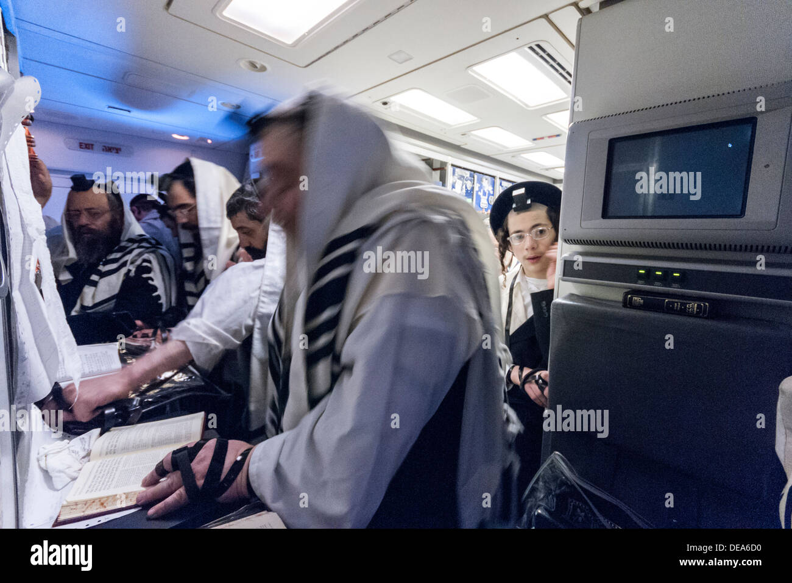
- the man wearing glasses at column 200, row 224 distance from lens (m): 1.423
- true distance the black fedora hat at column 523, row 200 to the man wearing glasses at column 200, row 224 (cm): 121.9
